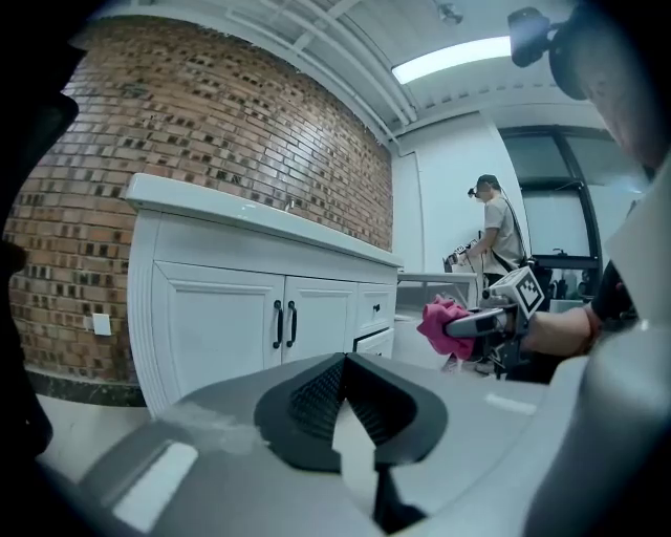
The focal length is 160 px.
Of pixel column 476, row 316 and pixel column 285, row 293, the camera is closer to pixel column 476, row 316.
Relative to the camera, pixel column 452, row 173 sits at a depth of 138.7 cm.
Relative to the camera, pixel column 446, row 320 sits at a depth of 18.6 cm.
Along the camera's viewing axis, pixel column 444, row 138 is 141.3 cm out.
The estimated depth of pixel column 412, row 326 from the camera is 87.9 cm.
